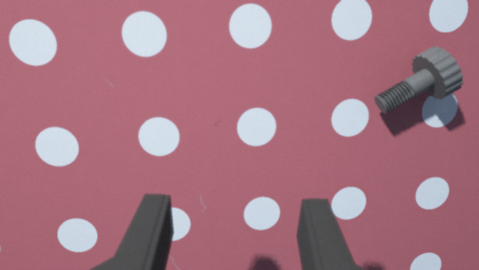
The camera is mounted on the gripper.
Give me the in-plane correction for aiming the gripper at the bolt at <428, 76>. In centimeters, please. Answer in JSON. Positive means right and down.
Answer:
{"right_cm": 7.1, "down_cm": -2.5}
What is the depth value of the bolt at <428, 76> (centimeters)? Answer in JSON.
Answer:
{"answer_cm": 13.5}
What move in the gripper's own frame would carry the fingertips to point <84, 79> (centimeters)? Answer in JSON. Count right and down and forward as positive.
Answer:
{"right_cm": -5.8, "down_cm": -2.4, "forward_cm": 4.6}
